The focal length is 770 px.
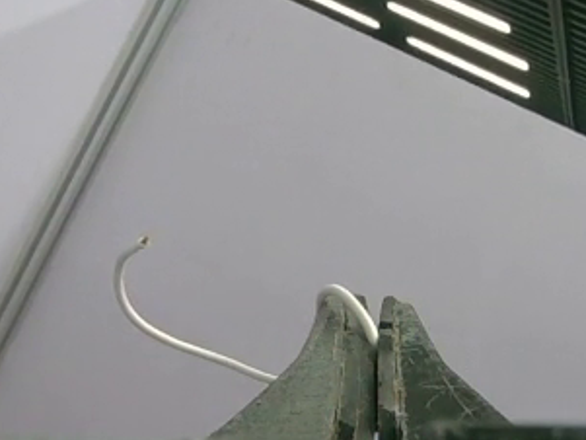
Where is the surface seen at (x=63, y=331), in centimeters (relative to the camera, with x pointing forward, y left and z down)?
(102.8, 29.2, 14.5)

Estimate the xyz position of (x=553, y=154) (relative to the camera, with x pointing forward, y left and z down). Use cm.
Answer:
(84.4, -29.8, -7.5)

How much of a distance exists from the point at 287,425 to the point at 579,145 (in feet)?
2.71

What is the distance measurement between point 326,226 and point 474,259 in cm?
18.3

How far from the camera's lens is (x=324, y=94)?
3.111ft

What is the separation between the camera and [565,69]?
14.458 ft

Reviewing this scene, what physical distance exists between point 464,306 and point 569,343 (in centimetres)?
12.3

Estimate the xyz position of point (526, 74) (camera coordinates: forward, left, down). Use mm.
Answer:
(4823, -1519, -944)

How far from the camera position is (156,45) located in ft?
3.38

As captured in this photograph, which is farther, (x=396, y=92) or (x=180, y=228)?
(x=180, y=228)

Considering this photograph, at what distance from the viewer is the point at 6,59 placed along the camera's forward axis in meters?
0.89

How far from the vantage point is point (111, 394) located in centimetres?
99.2

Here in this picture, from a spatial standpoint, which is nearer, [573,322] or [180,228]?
[573,322]

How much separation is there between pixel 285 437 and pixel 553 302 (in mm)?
801

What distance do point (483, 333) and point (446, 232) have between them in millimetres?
123

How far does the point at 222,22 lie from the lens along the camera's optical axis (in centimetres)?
100.8

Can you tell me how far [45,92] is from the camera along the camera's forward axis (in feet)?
3.13

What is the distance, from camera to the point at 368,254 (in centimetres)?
90.3

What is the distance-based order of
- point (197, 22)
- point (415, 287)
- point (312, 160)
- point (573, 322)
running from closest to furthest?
point (573, 322) < point (415, 287) < point (312, 160) < point (197, 22)

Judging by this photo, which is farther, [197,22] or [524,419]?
[197,22]

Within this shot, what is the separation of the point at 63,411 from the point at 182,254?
0.834ft

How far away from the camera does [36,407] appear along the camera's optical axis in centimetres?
102.6

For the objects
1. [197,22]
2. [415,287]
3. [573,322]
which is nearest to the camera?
[573,322]
